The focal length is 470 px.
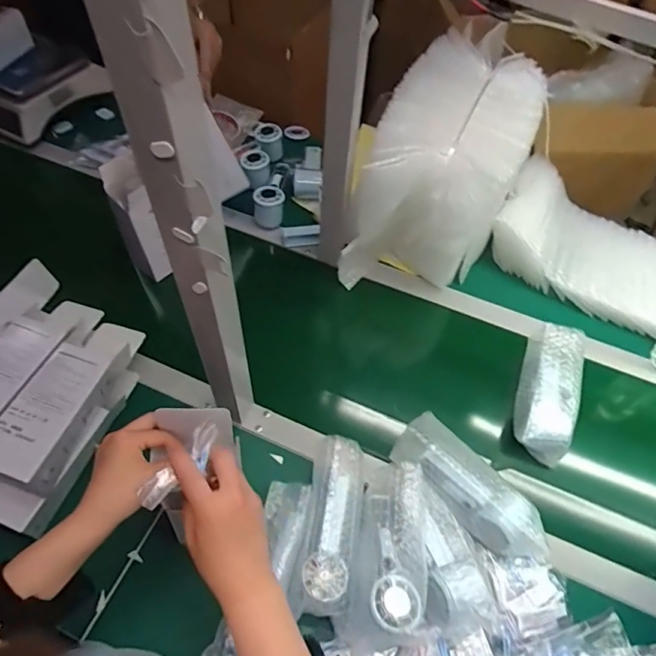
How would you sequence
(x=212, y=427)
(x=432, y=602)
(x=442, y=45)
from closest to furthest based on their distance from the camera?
(x=212, y=427), (x=432, y=602), (x=442, y=45)

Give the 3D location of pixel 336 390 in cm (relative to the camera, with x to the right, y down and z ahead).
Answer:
(1.9, 14.6, 110.6)

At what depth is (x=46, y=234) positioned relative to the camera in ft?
3.864

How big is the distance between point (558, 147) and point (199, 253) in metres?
1.310

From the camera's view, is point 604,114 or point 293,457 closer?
point 293,457

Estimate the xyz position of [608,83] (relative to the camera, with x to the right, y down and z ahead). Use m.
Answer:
(0.715, -0.623, 1.199)

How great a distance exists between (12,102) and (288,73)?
1.918 feet

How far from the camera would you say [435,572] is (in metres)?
0.539

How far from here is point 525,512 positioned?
1.922 ft

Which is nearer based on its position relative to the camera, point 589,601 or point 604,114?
point 589,601

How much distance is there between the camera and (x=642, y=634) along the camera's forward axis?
0.559 metres

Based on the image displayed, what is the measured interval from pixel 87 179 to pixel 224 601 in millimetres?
923

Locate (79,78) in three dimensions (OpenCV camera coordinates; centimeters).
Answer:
(-52.5, -52.6, 99.5)

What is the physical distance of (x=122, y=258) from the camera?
108.4 centimetres

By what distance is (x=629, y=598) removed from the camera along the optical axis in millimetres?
582

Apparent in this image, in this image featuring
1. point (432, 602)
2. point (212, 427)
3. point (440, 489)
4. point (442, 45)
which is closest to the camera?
point (212, 427)

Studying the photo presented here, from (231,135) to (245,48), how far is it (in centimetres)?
18.1

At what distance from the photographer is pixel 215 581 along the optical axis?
1.243 ft

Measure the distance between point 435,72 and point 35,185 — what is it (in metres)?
0.896

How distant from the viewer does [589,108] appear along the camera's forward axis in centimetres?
125.2

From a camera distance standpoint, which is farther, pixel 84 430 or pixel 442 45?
pixel 442 45

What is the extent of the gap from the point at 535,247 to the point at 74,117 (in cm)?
100.0

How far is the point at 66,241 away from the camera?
119.0cm
